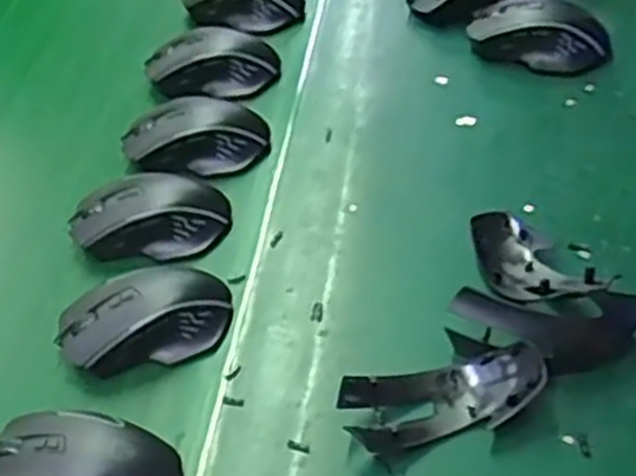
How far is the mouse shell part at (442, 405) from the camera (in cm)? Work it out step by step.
Edge pixels: (347, 426), (548, 377)
Actual span ≈ 12.4 cm
Span in pixels = √((548 − 347)² + (426 − 377)²) = 207 px
Focal length ≈ 860 px
Depth = focal length × actual span / span in pixels = 860 × 12.4 / 207 = 51.5 cm
